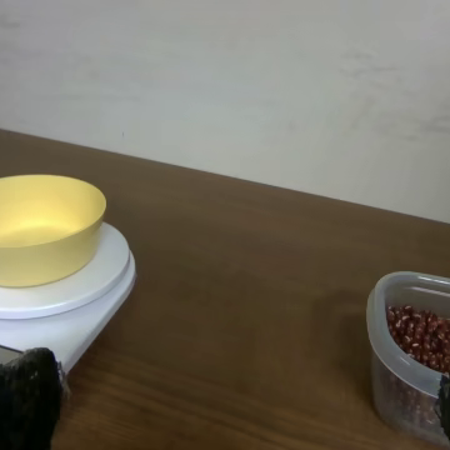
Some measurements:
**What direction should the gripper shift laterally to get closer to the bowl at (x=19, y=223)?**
Left

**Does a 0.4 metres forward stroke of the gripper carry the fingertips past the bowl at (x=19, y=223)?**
Yes

